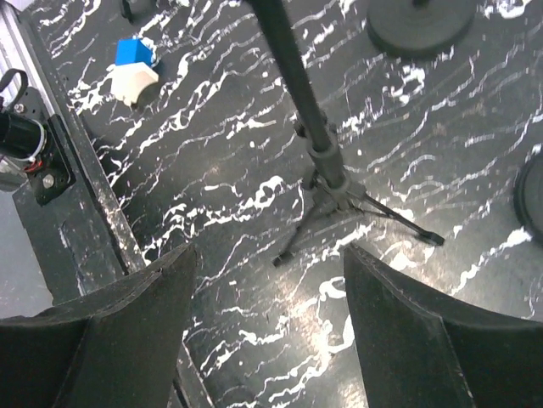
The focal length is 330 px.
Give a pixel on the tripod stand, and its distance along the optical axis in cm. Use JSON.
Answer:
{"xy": [327, 162], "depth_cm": 22.3}

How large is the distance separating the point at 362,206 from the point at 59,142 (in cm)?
45.7

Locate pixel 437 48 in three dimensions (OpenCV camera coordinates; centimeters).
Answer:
(17.4, -16.7, 34.6)

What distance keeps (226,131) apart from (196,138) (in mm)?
43

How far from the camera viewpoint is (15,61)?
0.566 meters

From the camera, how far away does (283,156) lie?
15.23 inches

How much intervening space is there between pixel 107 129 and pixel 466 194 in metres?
0.464

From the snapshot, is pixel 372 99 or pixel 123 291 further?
pixel 372 99

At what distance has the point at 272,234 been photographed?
37.6 centimetres

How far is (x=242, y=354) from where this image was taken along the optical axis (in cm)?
36.5

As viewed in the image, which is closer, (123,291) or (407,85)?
(123,291)

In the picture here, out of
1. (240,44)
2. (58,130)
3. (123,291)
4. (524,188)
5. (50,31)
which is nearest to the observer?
(123,291)

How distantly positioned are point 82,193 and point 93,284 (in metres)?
0.132

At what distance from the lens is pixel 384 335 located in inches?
3.77

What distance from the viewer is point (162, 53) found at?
0.467m

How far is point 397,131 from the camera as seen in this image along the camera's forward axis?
35.2 centimetres

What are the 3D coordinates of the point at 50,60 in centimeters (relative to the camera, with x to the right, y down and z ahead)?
(-36.2, -23.9, 53.8)

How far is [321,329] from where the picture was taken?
0.343 m
